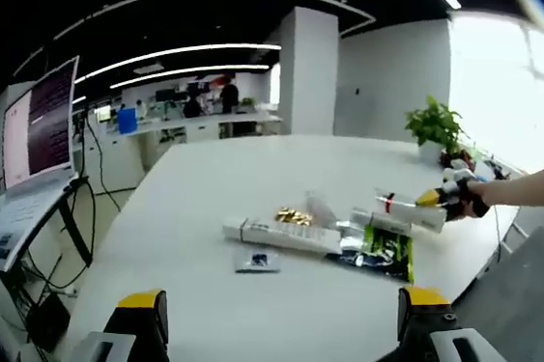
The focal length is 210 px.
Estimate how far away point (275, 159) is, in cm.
72.8
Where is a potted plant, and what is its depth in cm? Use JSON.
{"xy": [434, 125], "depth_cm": 76.1}
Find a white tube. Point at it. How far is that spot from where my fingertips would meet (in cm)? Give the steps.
Where the fingertips would meet: at (273, 284), depth ≈ 12.4 cm
White tube: at (249, 230), depth ≈ 31.0 cm
Forward = object depth − fingertip depth = 31.0 − 12.4 = 18.6 cm
Right of the fingertips ≈ -3.9 cm
Down from the fingertips ≈ -1.3 cm
Straight-line distance = √(forward² + right² + down²) = √(18.6² + (-3.9)² + (-1.3)²) = 19.0 cm
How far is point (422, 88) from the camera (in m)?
1.772
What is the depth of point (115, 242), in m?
0.290
